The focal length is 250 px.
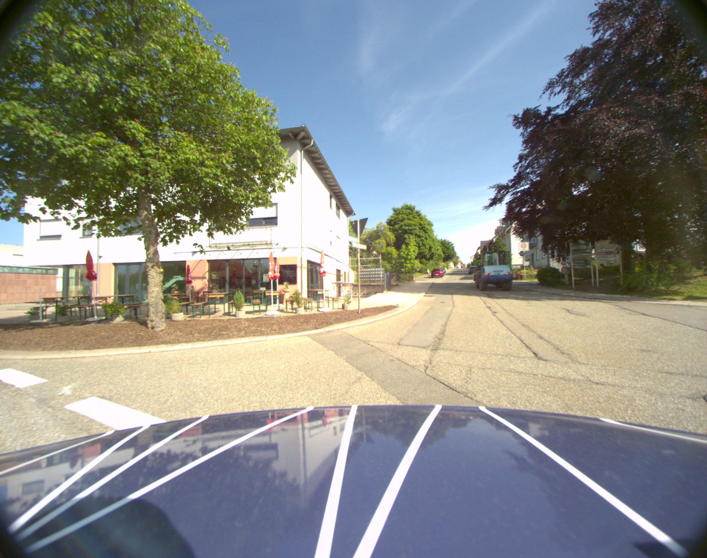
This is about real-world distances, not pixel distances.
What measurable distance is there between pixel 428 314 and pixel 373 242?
24704 mm

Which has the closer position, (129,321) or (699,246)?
(129,321)

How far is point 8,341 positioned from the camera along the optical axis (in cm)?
651

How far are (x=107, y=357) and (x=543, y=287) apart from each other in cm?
1998

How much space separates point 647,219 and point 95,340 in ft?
79.3

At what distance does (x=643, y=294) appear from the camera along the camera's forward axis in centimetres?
1177

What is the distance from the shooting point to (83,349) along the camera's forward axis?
5803 millimetres

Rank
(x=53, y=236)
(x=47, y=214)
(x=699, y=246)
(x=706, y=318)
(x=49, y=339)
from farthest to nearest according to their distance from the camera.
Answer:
(x=53, y=236)
(x=699, y=246)
(x=706, y=318)
(x=49, y=339)
(x=47, y=214)

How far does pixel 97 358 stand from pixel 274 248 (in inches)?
330

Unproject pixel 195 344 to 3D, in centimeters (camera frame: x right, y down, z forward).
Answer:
(-392, 154, 610)

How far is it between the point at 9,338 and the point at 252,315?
19.9 ft

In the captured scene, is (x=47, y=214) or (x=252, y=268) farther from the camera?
(x=252, y=268)

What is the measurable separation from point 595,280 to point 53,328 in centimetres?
2547

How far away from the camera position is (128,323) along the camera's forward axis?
8110mm

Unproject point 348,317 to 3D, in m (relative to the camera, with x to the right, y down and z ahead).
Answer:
(-0.24, 1.27, 8.98)

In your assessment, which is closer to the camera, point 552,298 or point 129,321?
point 129,321

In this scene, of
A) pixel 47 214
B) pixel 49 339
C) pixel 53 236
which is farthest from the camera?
pixel 53 236

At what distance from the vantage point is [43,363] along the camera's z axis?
5108mm

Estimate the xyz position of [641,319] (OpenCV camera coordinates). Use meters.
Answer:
(8.25, 1.08, 7.15)

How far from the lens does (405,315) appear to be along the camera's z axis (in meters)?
8.91

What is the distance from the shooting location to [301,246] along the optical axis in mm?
13156

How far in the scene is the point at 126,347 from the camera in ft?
19.1

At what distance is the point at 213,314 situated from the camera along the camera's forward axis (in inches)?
354
